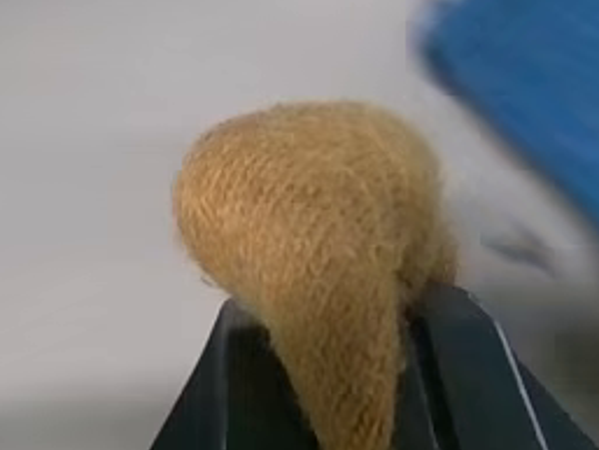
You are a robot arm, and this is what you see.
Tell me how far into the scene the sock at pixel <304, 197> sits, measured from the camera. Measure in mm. About 74 mm.
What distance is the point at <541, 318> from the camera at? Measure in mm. Depth: 123 mm.
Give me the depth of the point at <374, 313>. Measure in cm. It's roughly 7.1 cm from the lens.
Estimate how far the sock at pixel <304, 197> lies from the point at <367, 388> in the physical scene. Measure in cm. Estimated: 1.6 cm.
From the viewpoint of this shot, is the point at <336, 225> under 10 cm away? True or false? true
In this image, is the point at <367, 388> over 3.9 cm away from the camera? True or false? true
